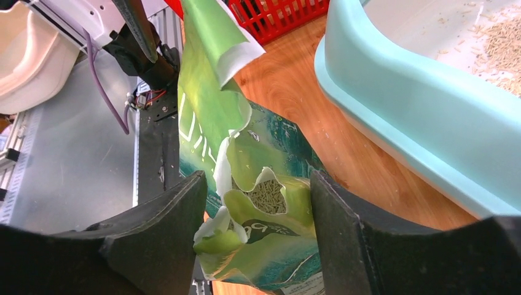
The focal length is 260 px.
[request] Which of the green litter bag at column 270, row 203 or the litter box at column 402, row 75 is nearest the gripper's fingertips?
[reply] The green litter bag.
